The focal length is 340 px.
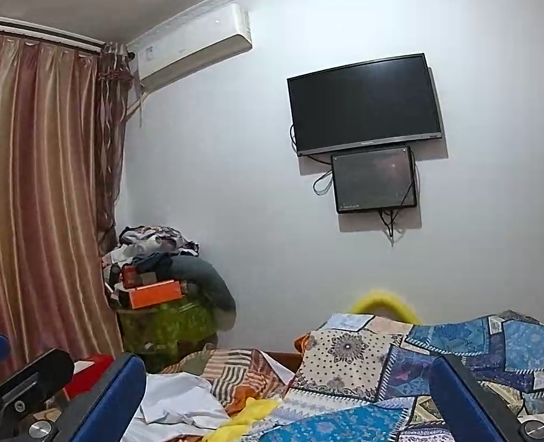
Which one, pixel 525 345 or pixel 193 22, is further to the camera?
pixel 193 22

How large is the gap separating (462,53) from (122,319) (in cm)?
237.4

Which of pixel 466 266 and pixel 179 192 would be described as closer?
pixel 466 266

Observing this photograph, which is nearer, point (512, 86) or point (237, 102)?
point (512, 86)

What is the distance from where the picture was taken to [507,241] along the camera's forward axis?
52.49 inches

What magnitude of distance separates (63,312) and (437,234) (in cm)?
205.7

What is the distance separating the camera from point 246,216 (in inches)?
76.53

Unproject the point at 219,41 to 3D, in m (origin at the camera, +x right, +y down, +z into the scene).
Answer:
(-0.320, -1.090, 1.822)

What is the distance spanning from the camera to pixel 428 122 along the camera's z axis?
4.667 feet

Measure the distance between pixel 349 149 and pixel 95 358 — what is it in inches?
59.68

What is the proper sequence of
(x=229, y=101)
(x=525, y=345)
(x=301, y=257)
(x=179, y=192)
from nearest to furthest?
1. (x=525, y=345)
2. (x=301, y=257)
3. (x=229, y=101)
4. (x=179, y=192)

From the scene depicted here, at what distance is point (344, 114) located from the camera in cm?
159.9

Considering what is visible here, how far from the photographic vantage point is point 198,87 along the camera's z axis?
81.18 inches

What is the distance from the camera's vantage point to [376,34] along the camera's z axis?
1555 millimetres

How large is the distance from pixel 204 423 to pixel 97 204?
69.53 inches

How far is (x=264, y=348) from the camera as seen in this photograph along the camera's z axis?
193.6 cm

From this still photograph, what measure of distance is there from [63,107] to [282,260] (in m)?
1.780

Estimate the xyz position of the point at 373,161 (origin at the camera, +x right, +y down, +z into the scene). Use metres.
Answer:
(0.478, -0.291, 1.541)

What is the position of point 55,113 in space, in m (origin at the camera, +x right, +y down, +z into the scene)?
(-1.417, -0.754, 1.817)

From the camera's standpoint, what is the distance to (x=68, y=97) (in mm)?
1919

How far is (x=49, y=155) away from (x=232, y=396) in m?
1.766

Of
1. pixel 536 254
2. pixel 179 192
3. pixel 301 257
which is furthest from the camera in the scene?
pixel 179 192

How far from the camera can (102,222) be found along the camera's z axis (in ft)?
6.964
